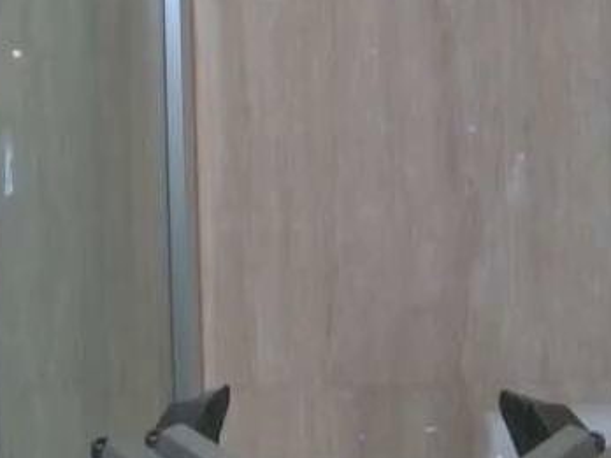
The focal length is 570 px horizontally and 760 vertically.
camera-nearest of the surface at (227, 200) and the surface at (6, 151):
surface at (6, 151)
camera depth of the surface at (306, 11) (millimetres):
801
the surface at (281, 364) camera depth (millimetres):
780
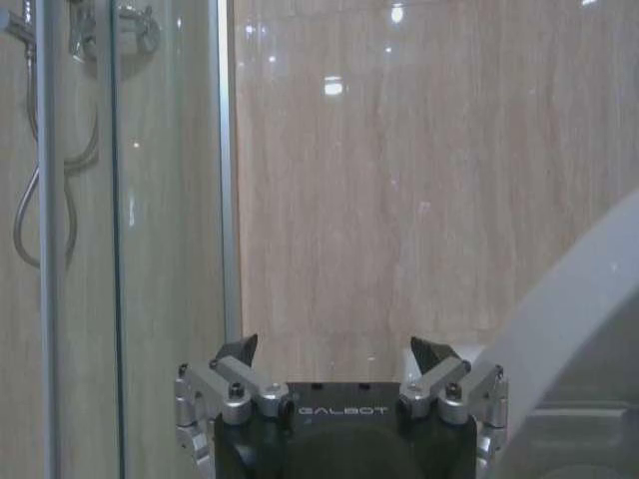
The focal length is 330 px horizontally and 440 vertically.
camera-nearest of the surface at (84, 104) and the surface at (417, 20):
surface at (84, 104)
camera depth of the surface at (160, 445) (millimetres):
527
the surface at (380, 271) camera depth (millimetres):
777
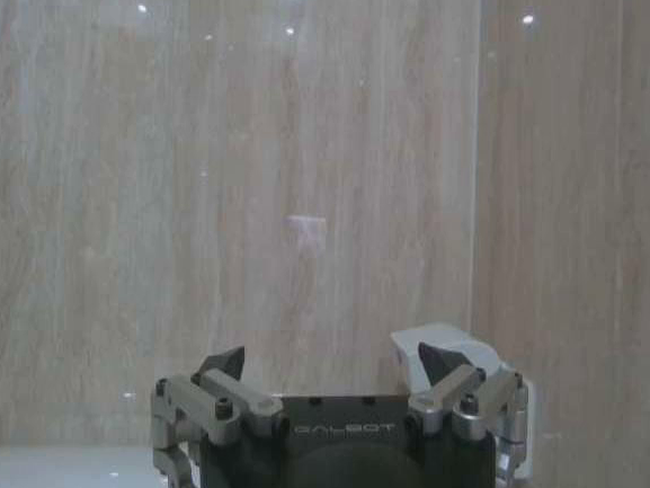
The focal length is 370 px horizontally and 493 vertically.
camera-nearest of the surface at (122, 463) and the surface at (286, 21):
surface at (122, 463)
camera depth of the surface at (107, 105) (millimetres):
536
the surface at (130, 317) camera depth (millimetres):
527
